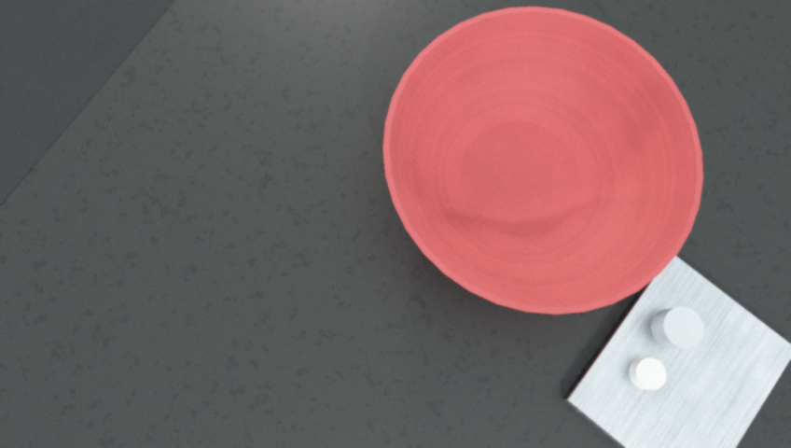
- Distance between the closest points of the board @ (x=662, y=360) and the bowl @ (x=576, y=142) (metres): 0.03
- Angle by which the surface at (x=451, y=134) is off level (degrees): 36
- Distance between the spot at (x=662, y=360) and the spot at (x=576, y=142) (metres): 0.13
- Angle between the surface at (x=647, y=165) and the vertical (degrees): 38
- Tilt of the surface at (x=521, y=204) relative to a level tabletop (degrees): 0
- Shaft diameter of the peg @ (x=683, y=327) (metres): 0.02
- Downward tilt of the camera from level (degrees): 77
